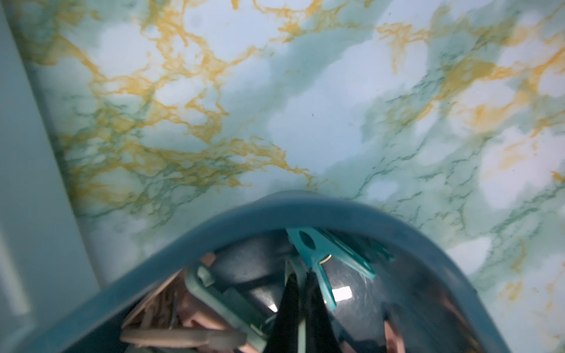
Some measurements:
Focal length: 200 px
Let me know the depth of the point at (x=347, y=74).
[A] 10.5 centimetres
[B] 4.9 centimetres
A
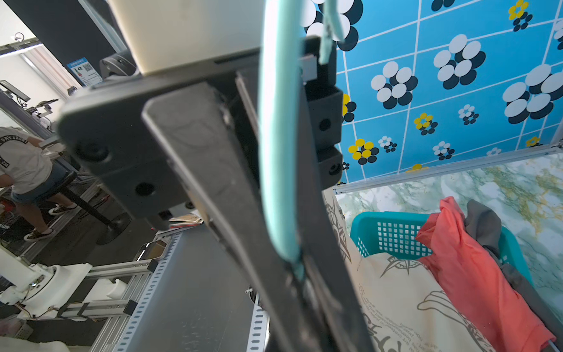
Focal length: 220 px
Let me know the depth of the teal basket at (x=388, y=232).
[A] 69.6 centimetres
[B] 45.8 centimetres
B
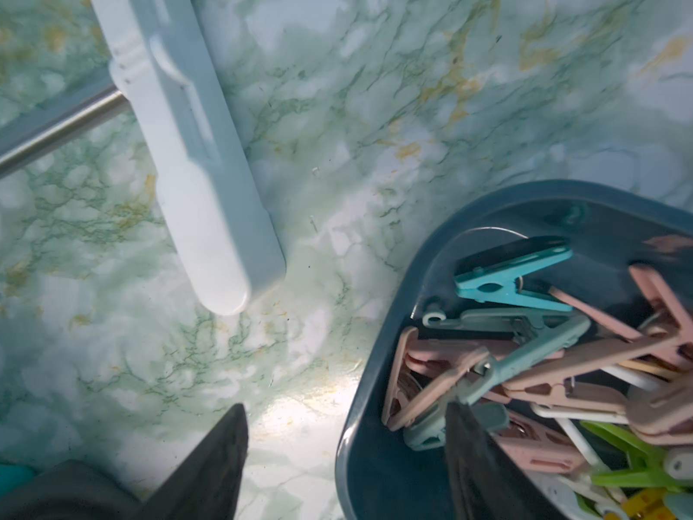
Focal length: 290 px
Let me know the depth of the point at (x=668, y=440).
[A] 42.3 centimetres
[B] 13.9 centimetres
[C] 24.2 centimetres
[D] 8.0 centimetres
B
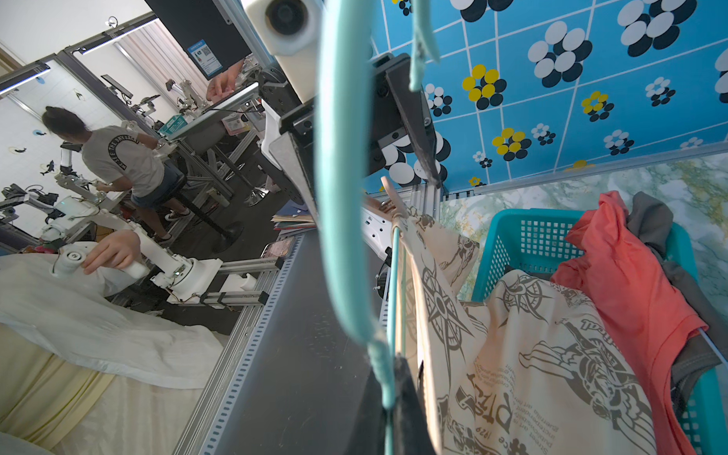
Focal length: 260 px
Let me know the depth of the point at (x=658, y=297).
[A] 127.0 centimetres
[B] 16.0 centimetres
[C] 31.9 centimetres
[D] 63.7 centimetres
C
